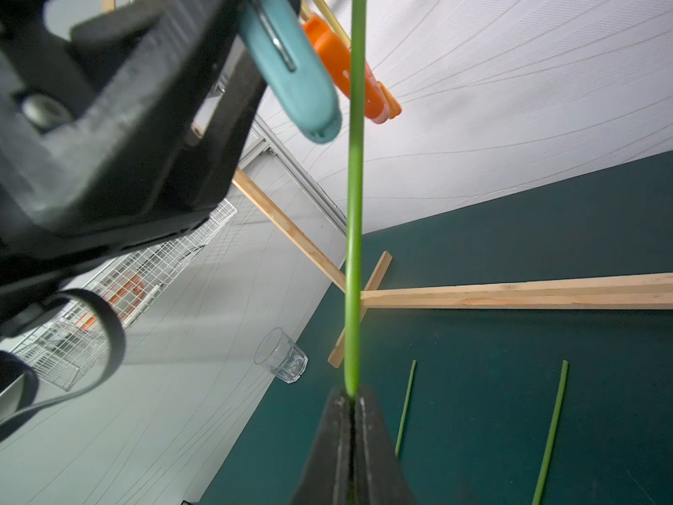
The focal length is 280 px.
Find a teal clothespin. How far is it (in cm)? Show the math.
Position in the image: (284, 57)
Opposite edges: (267, 82), (316, 54)
Apparent span = sqrt((316 - 267)^2 + (82 - 54)^2) = 56 px
True span: about 1.4 cm
Distance = focal length * true span / apparent span = 280 * 1.4 / 56 = 7.0 cm
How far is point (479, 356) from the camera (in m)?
0.376
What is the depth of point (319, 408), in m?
0.506
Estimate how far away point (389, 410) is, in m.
0.409
